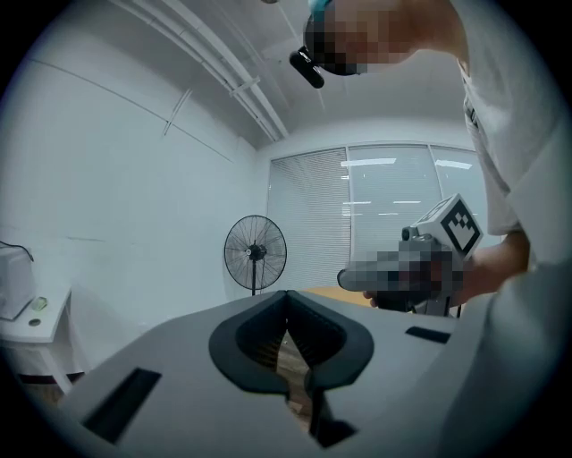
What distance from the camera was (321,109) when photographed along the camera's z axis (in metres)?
1.860

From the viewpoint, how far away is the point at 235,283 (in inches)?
68.54

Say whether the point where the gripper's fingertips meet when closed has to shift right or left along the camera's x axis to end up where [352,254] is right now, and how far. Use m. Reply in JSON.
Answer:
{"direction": "right", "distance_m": 0.746}

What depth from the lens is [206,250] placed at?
4.512 feet

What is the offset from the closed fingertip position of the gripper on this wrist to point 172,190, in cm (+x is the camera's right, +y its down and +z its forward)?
(-108.7, -38.9, 90.9)

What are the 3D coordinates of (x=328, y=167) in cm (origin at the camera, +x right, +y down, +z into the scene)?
(55.6, -79.6, 169.2)

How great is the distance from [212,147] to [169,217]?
1000 millimetres

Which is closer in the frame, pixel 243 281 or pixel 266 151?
pixel 243 281

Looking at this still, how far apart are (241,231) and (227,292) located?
86.6cm

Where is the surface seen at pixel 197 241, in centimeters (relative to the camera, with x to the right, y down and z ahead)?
(-95.4, 16.2, 127.1)

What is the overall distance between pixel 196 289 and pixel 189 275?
0.614 feet

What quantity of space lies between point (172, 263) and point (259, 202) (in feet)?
4.639

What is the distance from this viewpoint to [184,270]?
3.665ft

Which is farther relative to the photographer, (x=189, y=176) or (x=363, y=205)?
(x=363, y=205)

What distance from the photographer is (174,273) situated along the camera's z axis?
102.1cm

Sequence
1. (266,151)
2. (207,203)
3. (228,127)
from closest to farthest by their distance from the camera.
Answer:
(207,203) < (228,127) < (266,151)

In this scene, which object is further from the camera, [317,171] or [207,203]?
[317,171]

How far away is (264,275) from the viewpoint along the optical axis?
1515 mm

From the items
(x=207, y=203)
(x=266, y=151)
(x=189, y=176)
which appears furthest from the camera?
(x=266, y=151)

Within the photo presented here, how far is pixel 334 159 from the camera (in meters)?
1.671

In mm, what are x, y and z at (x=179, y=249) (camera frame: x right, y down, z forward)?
(-1036, 215, 1086)

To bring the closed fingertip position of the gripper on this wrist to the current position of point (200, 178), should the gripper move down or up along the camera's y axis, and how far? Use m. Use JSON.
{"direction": "up", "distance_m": 0.588}

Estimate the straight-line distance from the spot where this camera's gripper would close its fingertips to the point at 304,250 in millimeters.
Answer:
1620

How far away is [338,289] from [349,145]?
71.63 inches

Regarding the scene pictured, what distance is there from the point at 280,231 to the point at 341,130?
1758 mm

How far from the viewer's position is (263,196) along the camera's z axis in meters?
2.034

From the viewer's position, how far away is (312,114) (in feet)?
6.282
